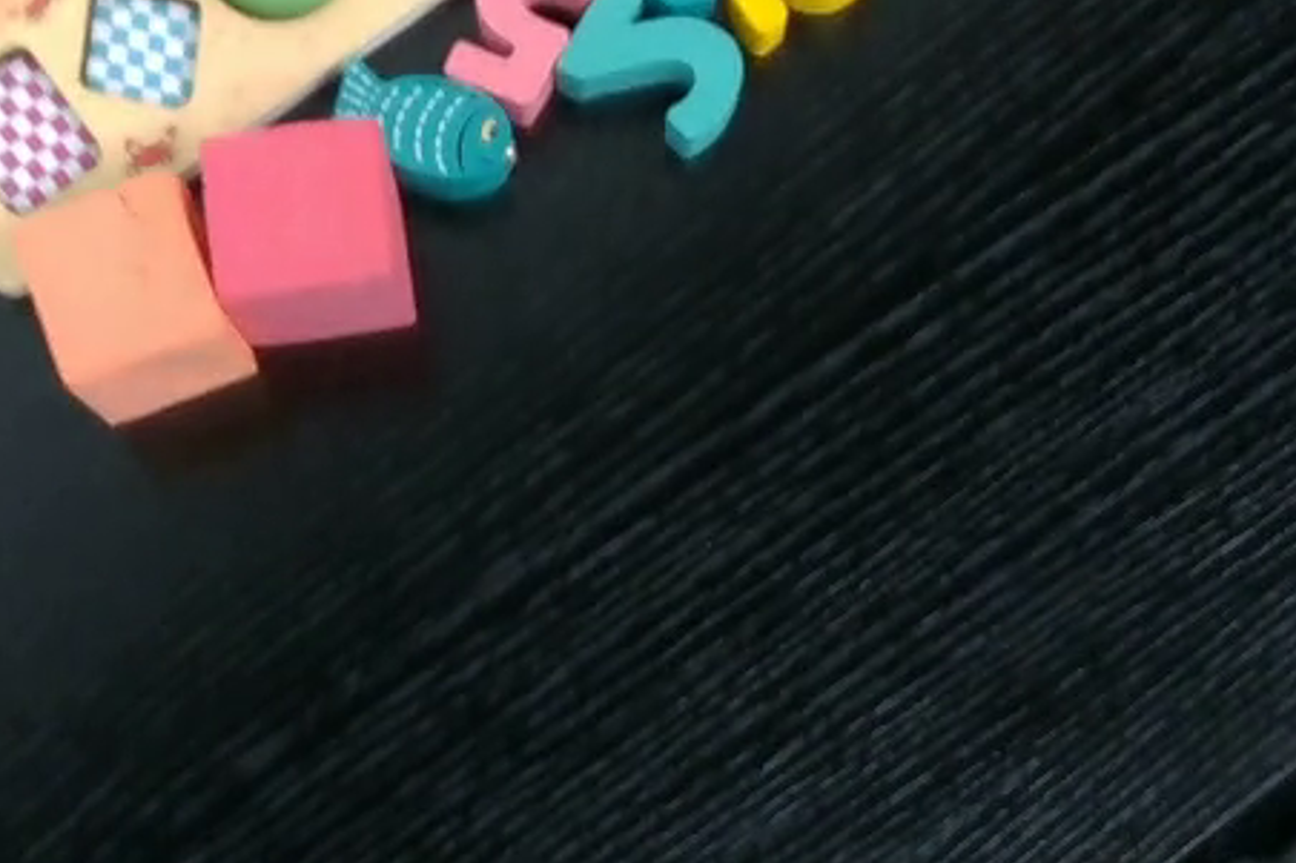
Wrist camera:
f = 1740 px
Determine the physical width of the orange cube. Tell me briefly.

The real width of the orange cube is roughly 34 mm.

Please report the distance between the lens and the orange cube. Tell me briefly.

Relative to the camera, the orange cube sits at a depth of 355 mm.

